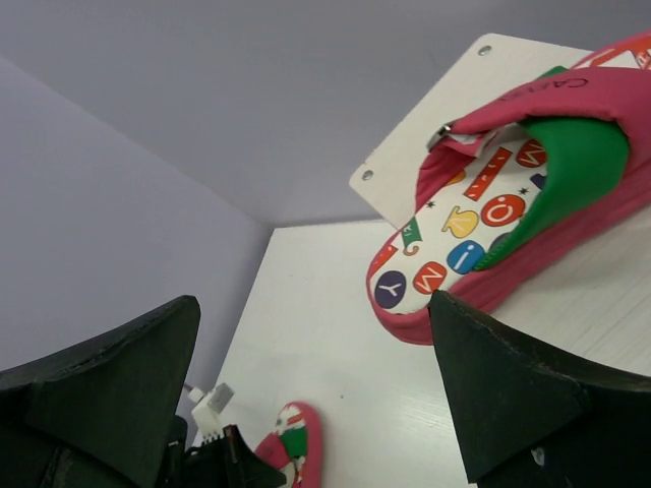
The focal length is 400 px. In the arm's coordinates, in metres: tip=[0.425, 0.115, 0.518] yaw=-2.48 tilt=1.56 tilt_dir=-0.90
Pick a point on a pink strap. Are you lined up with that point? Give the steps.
Pink strap: at (606, 94)
Where the gripper would land, going straight down: (581, 477)
Offset right in the picture ≈ 0.125 m
Offset up in the picture ≈ 0.090 m
Picture right, in the arm's axes = (cos(yaw), sin(yaw)) = (cos(-2.48), sin(-2.48)) = (-0.789, -0.614)
Picture up, in the arm's axes = (-sin(yaw), cos(yaw)) = (0.614, -0.789)
Move = offset right × picture right + offset up × picture up = 0.125 × (-0.789, -0.614) + 0.090 × (0.614, -0.789) = (-0.043, -0.148) m
New position = tip + move = (0.425, 0.115) + (-0.043, -0.148) = (0.382, -0.033) m
Distance to move = √((-0.043)² + (-0.148)²) = 0.154 m
Lined up (within 0.02 m)? 0.154 ≥ 0.02, so no
